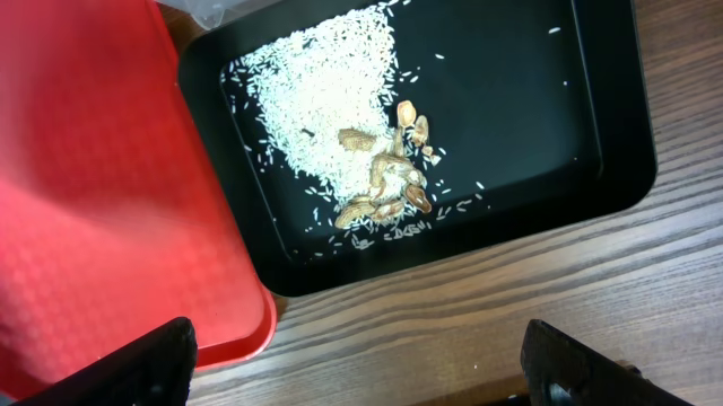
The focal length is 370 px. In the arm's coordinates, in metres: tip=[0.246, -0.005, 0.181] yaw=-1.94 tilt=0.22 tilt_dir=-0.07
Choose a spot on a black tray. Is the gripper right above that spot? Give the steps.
Black tray: pixel (548, 137)
Going straight down, the gripper lands at: (375, 195)
Offset right in the picture: about 0.121 m
Offset up in the picture: about 0.044 m
Picture right, in the arm's axes = (cos(yaw), sin(yaw)) = (cos(-1.94), sin(-1.94)) = (-0.361, -0.933)
Picture up, in the arm's axes = (-sin(yaw), cos(yaw)) = (0.933, -0.361)
Move = offset right * picture right + offset up * picture up = 0.121 * (-0.361, -0.933) + 0.044 * (0.933, -0.361) = (-0.003, -0.129) m
Goal = tip + move = (0.246, -0.005) + (-0.003, -0.129) = (0.243, -0.134) m
Distance to move = sqrt((-0.003)^2 + (-0.129)^2) = 0.129 m
Lined up (within 0.02 m)? 0.129 >= 0.02, so no
